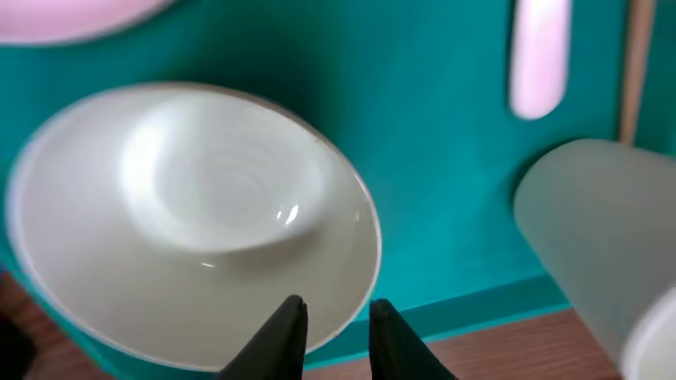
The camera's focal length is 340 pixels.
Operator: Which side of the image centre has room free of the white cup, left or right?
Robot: Left
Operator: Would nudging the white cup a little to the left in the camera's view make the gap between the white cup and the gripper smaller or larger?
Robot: Smaller
